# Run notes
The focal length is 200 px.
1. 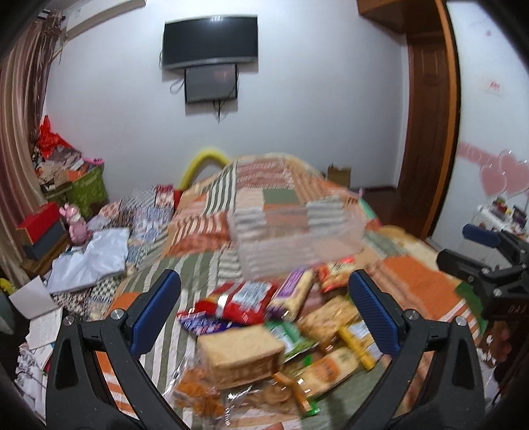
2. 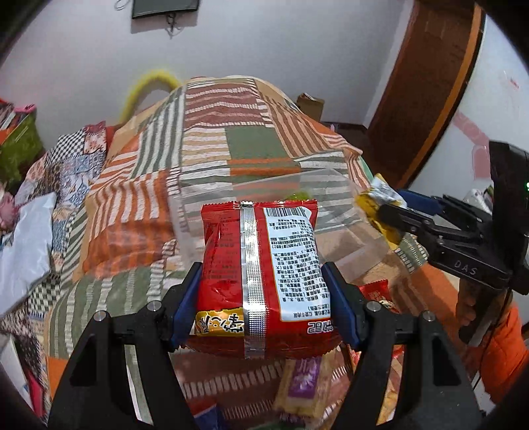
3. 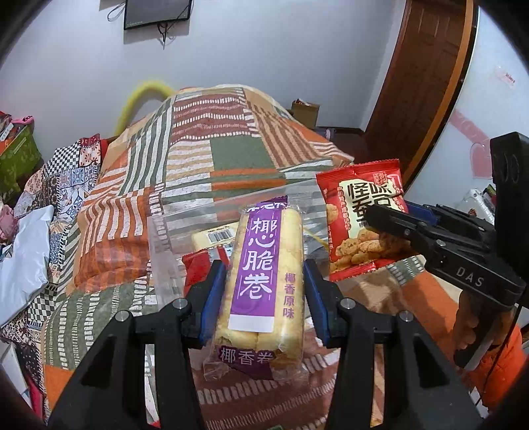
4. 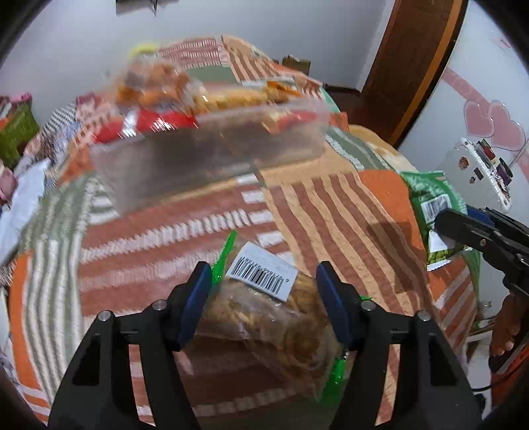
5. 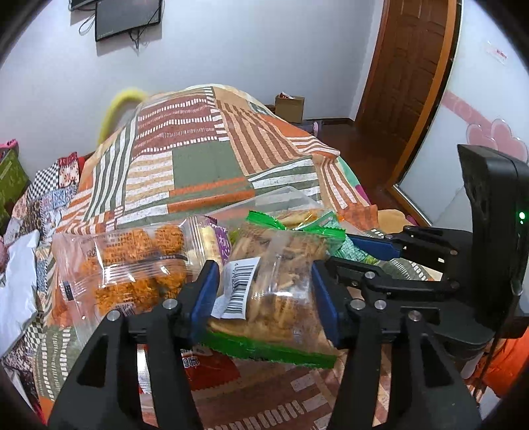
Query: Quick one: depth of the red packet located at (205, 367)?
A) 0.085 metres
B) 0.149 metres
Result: A)
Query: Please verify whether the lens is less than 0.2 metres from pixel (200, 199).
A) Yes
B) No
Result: B)
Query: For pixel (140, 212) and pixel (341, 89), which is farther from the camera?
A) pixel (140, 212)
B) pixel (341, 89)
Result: B)
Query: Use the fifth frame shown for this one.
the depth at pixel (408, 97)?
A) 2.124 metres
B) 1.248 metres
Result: B)
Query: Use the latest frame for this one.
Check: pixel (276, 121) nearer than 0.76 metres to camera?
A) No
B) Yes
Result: B)
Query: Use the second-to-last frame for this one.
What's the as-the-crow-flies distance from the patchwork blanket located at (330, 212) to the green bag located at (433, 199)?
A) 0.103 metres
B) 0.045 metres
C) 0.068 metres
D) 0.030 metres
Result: A)
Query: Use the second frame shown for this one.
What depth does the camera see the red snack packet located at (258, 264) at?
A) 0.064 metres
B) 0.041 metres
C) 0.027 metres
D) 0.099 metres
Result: D)
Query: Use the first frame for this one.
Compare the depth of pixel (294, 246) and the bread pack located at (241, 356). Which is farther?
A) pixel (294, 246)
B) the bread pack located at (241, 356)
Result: A)
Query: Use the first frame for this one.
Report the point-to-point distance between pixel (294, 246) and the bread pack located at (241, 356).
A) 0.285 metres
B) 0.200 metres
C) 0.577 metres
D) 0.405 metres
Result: A)
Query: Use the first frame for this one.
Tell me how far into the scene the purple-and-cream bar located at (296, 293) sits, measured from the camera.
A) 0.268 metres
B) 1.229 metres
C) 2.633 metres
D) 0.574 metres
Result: A)
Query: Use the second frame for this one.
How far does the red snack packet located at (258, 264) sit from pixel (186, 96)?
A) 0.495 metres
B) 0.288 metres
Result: A)
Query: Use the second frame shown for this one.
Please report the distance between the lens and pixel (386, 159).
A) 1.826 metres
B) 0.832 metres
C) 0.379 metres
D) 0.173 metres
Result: A)
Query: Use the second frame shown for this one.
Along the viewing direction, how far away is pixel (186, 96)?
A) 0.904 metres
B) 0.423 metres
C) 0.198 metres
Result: B)
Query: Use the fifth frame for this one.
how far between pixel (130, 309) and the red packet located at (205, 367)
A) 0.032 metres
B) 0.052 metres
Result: B)
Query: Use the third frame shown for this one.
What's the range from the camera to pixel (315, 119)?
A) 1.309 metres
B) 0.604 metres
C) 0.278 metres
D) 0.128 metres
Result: A)
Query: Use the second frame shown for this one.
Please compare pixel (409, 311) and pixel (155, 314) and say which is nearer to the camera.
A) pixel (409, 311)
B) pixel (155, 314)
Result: B)
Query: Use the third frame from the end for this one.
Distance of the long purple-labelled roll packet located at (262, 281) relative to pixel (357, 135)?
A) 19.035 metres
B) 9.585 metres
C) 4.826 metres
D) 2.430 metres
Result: D)
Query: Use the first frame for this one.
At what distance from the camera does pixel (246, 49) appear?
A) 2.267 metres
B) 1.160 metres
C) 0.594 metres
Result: B)
